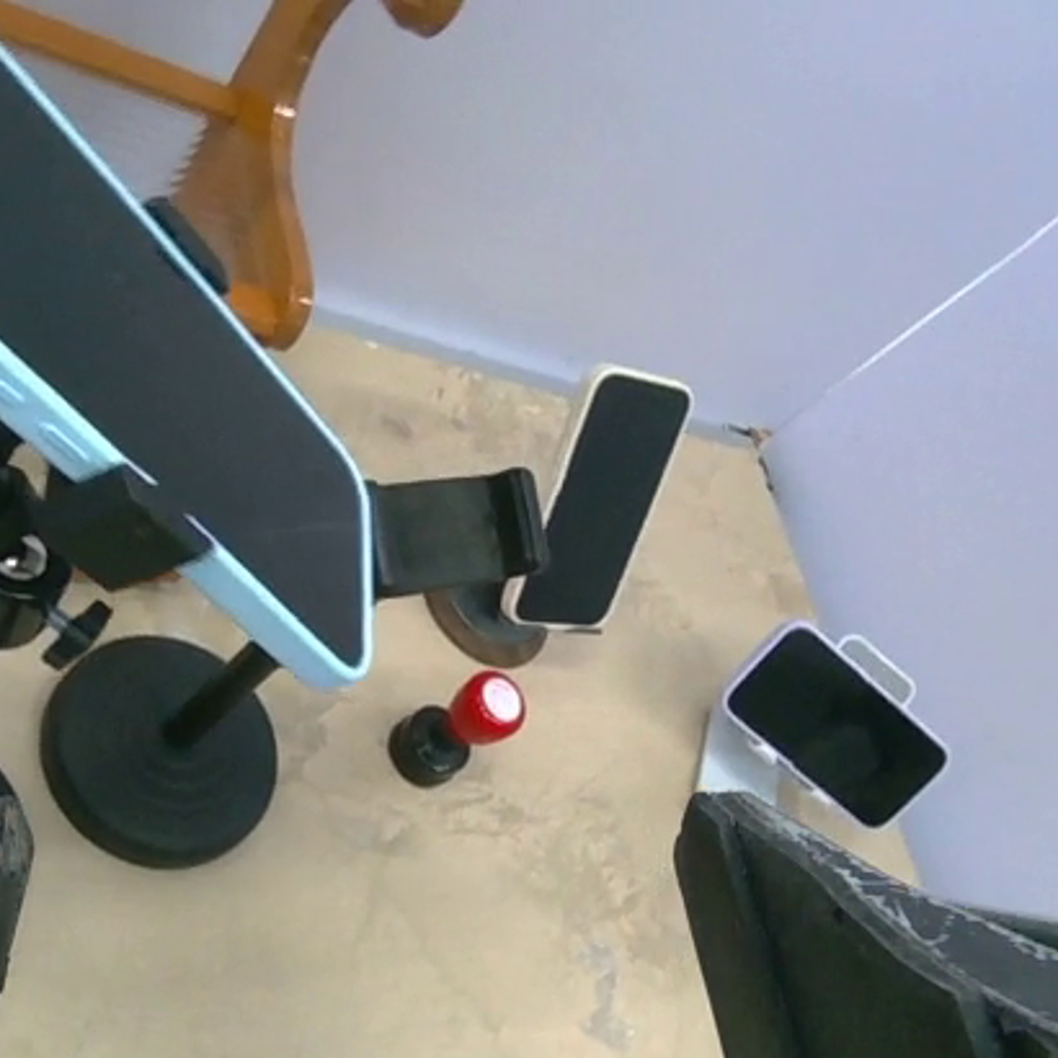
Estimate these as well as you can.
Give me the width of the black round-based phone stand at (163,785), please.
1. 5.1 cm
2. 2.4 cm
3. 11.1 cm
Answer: 3
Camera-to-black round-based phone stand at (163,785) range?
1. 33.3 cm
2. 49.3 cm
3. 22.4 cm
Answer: 2
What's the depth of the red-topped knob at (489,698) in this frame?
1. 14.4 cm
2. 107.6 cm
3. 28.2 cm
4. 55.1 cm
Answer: 4
